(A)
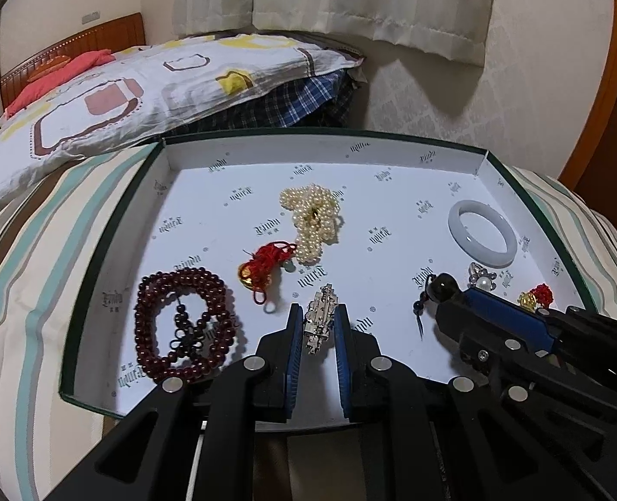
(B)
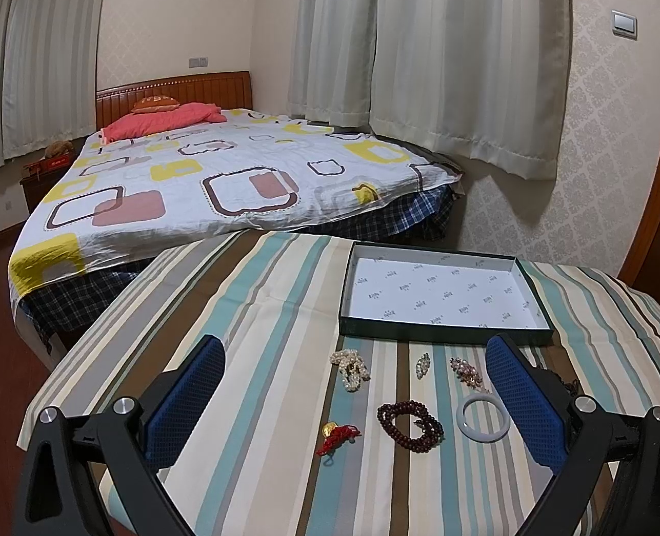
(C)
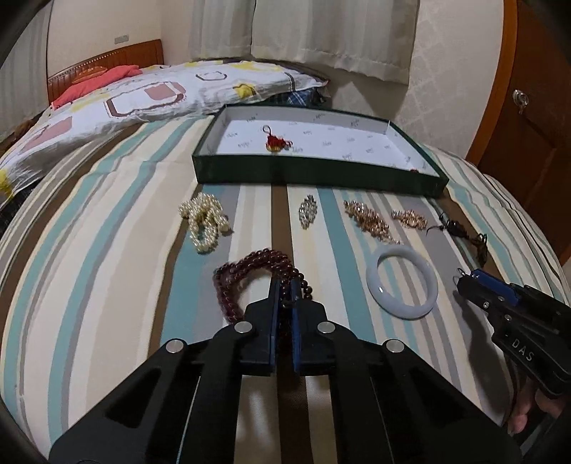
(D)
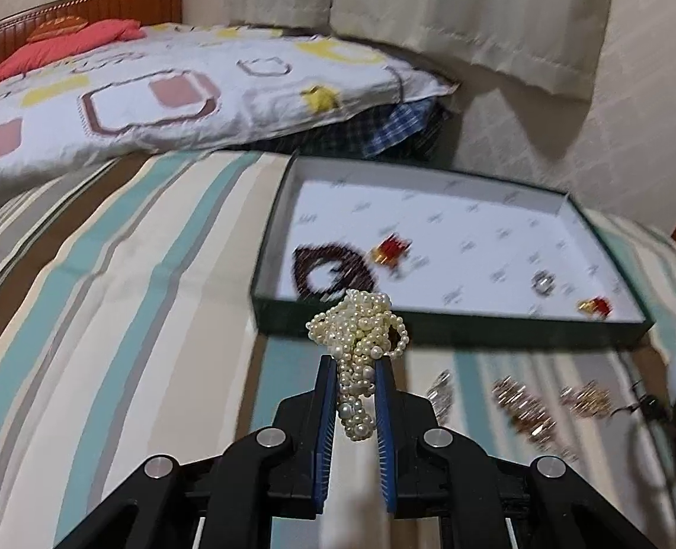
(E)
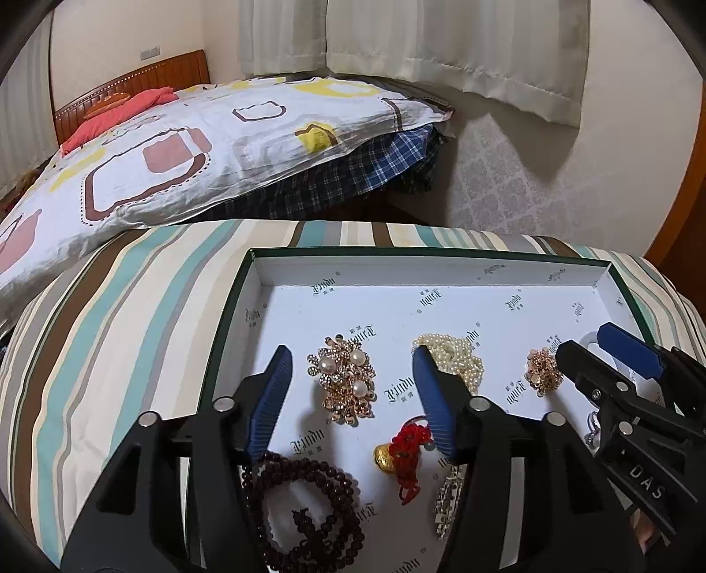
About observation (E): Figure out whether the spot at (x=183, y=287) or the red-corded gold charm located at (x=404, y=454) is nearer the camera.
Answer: red-corded gold charm located at (x=404, y=454)
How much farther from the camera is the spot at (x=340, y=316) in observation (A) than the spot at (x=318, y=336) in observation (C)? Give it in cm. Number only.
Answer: 4.1
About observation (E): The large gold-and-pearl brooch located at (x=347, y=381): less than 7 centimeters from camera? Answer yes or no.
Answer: no
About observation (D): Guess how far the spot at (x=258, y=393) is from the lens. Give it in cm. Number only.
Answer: 20.2
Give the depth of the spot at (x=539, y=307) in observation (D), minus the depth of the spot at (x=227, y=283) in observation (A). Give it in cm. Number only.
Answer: 12.8
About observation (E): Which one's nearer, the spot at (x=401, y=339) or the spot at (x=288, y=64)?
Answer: spot at (x=401, y=339)
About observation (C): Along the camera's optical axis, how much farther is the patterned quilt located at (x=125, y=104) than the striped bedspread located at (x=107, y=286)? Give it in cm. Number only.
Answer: 30.9
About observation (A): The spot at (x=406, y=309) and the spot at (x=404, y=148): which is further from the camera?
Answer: spot at (x=404, y=148)
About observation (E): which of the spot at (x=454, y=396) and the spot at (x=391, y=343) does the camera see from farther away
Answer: spot at (x=391, y=343)
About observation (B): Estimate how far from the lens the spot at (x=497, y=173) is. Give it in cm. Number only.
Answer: 101.0
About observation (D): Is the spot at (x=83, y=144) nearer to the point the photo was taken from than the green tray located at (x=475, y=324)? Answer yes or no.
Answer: no
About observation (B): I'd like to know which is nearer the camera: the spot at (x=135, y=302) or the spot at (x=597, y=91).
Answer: spot at (x=135, y=302)
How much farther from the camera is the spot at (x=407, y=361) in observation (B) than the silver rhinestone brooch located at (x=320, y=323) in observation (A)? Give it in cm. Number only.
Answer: 27.0
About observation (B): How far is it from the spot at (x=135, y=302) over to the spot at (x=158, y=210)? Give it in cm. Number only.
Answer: 29.6
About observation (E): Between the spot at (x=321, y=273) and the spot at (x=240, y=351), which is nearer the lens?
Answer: spot at (x=240, y=351)
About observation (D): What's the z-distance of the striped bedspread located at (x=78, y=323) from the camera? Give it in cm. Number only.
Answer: 21.7
